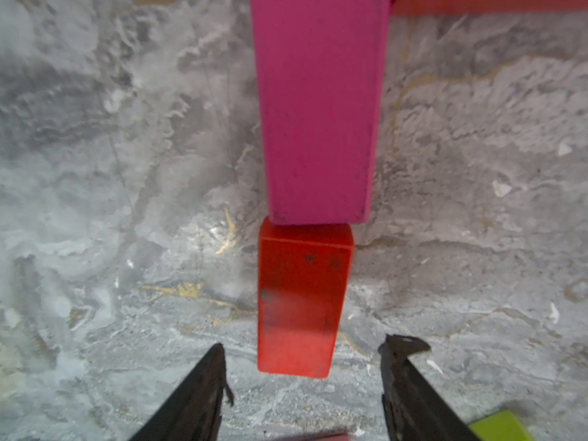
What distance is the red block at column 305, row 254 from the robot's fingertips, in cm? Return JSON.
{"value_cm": 4.7}
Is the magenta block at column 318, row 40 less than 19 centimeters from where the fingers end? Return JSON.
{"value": true}
